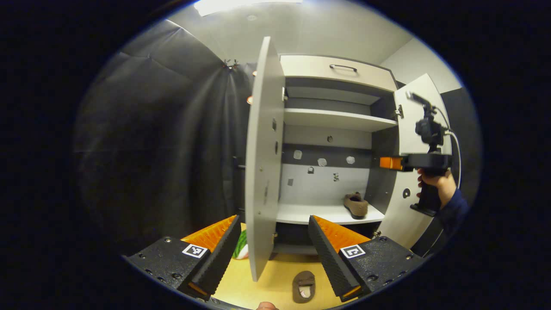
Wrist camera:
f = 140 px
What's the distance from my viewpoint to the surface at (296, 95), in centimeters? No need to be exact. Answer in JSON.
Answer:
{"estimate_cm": 62}
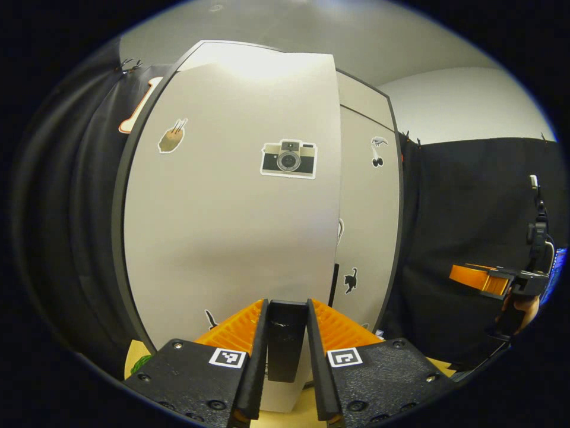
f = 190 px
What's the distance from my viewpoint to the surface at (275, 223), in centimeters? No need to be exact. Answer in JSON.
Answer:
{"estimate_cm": 19}
